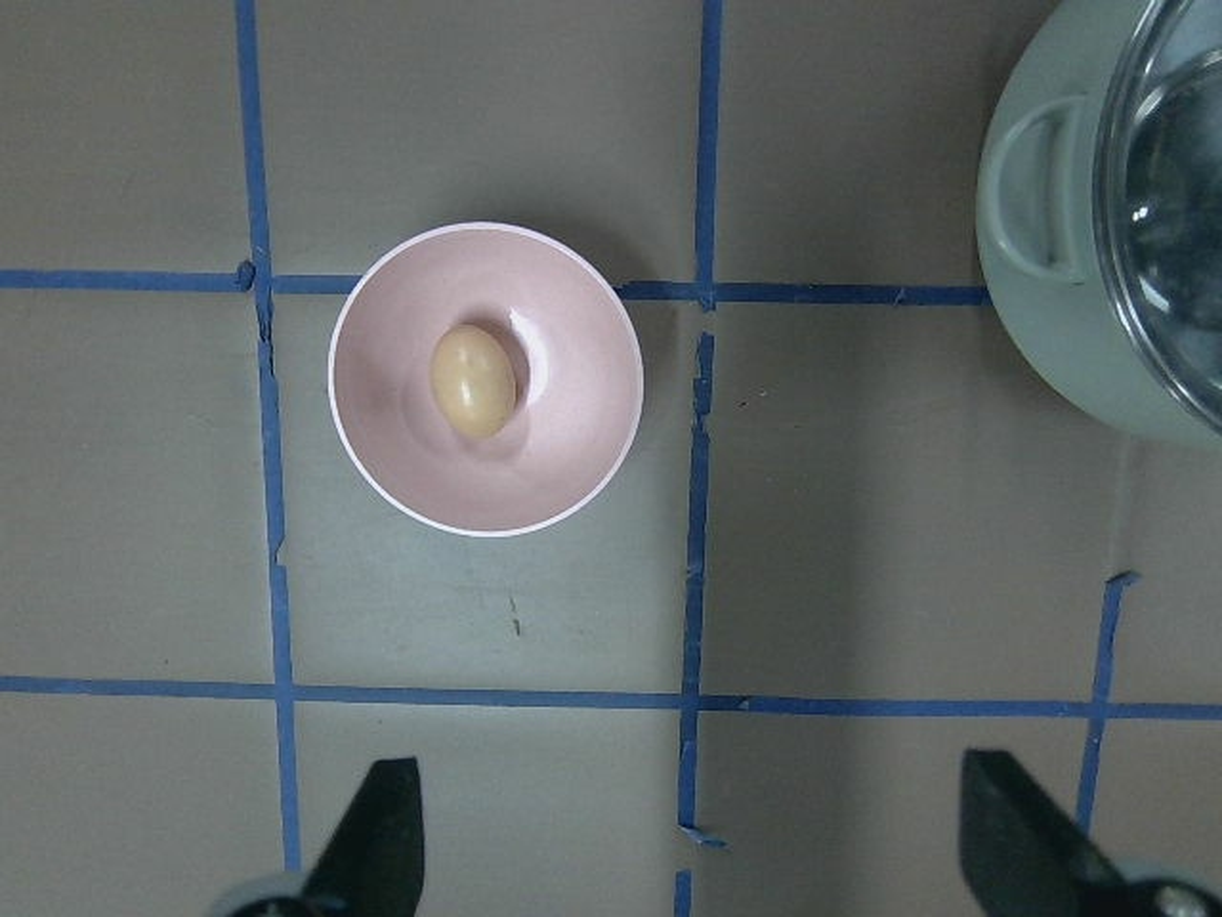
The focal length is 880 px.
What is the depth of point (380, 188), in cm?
46.5
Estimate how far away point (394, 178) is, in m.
0.464
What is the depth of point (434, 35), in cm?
44.9
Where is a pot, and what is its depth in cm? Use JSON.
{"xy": [1060, 287], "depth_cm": 36.9}
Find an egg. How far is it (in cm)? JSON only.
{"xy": [472, 379], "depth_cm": 44.2}
